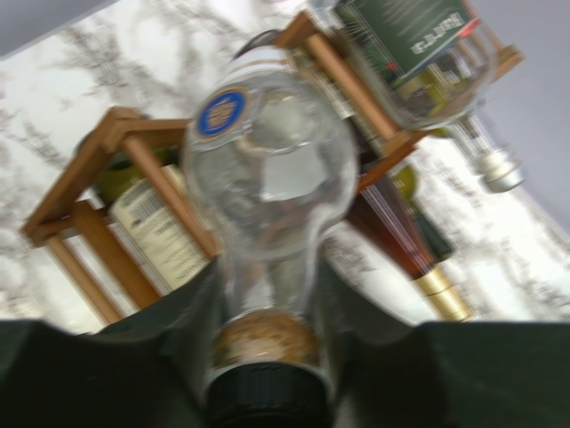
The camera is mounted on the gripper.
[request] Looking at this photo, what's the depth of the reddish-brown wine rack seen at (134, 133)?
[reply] 20.5 centimeters.
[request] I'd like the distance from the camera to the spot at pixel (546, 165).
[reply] 53.7 centimeters.
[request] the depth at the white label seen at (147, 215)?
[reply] 24.5 centimeters.
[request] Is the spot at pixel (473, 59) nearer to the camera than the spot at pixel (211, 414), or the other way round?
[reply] The spot at pixel (211, 414).
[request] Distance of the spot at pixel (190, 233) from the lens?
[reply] 20.5 centimeters.
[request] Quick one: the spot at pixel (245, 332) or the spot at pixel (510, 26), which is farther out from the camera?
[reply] The spot at pixel (510, 26).
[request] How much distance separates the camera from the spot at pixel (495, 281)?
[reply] 52.7 centimeters.
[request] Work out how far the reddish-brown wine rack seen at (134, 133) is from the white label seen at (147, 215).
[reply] 6.3 centimeters.
